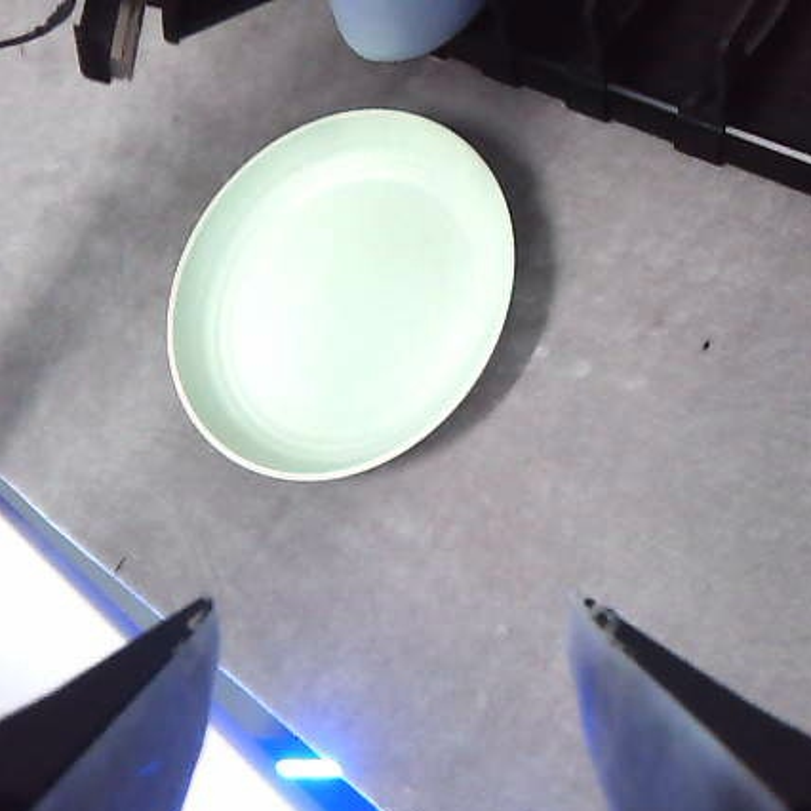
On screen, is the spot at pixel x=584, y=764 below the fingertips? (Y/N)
Y
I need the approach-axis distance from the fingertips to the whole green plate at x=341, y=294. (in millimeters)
About 347 mm
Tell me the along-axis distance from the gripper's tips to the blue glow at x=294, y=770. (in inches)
About 8.5 in
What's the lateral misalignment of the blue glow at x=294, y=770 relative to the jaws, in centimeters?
Left by 5.5 cm
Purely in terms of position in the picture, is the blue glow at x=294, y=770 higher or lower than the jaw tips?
Lower
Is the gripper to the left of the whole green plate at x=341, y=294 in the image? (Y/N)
N
